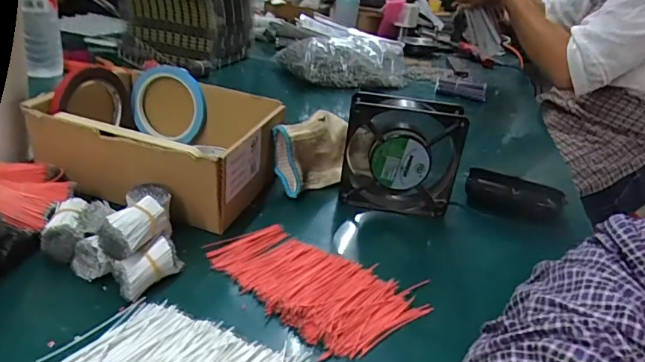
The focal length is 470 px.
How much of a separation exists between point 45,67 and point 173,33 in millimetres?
289

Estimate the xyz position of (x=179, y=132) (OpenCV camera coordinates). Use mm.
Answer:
(-183, -62, 598)

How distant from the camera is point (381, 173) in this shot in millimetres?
489

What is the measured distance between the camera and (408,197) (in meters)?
0.527

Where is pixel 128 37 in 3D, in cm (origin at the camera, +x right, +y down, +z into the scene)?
(-44.6, -32.9, 106.8)

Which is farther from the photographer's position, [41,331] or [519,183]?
[519,183]

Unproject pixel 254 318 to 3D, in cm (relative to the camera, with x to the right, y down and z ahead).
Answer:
(-5.3, 10.7, 36.2)

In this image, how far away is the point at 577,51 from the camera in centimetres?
82.4

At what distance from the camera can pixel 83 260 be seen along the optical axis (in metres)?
0.373

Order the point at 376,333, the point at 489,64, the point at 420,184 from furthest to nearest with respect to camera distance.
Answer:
1. the point at 489,64
2. the point at 420,184
3. the point at 376,333

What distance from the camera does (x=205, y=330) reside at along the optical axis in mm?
328

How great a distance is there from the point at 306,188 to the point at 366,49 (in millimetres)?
597

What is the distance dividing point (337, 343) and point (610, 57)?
2.555 ft

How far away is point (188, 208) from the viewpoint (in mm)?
448

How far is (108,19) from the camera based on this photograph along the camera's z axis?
1.392m

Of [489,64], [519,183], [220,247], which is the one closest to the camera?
[220,247]

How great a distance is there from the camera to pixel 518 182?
0.553m

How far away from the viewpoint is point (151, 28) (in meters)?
1.033

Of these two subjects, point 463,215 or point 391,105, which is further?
point 463,215

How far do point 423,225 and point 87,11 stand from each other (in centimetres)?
134.7

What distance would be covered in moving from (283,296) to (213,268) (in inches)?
2.88

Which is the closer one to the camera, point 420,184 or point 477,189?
point 420,184

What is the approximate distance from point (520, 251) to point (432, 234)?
9.0 centimetres
